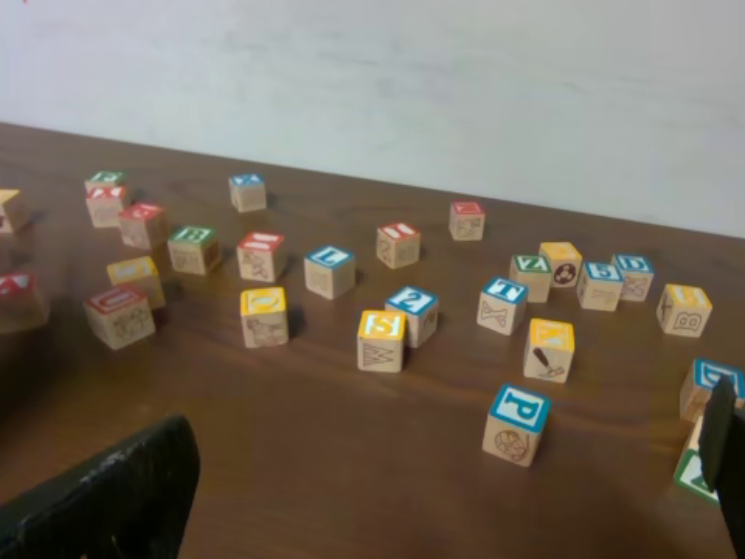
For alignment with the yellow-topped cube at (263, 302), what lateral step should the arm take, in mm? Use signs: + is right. -131
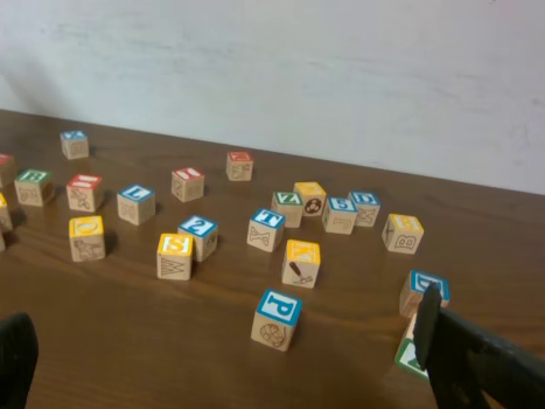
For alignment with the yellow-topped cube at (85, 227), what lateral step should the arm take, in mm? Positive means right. -131
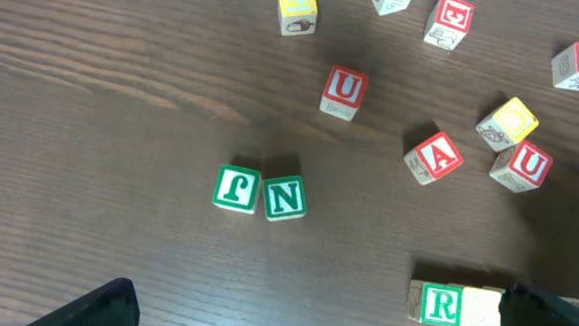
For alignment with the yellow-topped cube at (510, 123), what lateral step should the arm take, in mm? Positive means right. +160
